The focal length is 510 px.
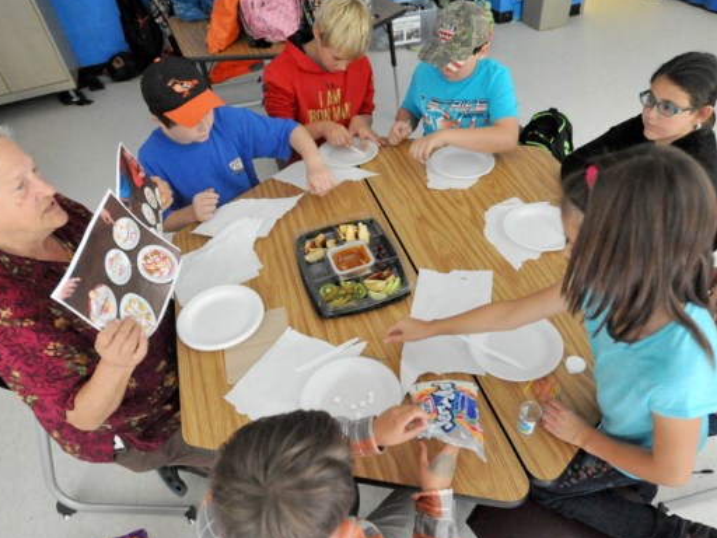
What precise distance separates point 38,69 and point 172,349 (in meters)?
3.89

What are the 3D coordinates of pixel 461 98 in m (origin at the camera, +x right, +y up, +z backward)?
(0.44, 0.72, -2.12)

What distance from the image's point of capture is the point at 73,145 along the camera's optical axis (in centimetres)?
415

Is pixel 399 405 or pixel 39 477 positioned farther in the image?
pixel 39 477

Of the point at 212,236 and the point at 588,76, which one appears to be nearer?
the point at 212,236

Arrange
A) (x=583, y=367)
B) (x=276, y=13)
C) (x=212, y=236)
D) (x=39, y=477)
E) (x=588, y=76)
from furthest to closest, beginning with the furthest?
(x=588, y=76), (x=276, y=13), (x=39, y=477), (x=212, y=236), (x=583, y=367)

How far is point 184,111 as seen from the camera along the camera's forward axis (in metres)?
1.77

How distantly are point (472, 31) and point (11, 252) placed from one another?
1634 mm

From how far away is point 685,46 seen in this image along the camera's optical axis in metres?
4.68

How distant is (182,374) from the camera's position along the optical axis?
134cm

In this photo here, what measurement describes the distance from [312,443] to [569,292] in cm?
59

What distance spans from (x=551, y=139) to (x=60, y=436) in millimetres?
2203

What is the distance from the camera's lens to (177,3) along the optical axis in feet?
12.7

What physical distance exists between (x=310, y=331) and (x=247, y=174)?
1.05 metres

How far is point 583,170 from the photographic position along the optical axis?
1.04 m

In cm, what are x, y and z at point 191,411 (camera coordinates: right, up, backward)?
(-40, -35, -125)

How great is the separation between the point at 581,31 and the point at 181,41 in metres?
3.94

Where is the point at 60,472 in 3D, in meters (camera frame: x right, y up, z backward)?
(-1.20, -0.83, -2.12)

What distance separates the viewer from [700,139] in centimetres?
162

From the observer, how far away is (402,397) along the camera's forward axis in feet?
3.91

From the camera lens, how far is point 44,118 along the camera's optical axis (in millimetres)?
4517

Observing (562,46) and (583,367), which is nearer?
(583,367)

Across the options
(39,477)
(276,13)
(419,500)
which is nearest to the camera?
(419,500)
